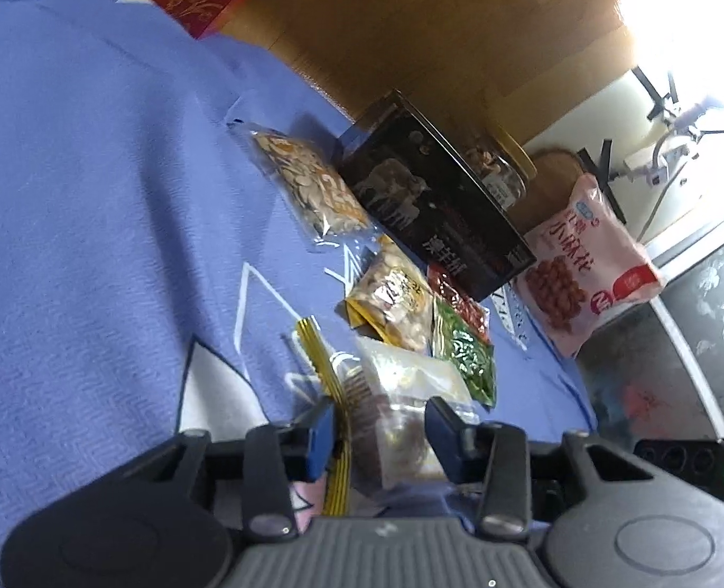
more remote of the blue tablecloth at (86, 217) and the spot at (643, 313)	the spot at (643, 313)
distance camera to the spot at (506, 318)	48.8cm
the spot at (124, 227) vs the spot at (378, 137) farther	the spot at (378, 137)
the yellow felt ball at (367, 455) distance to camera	not in view
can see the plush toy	no
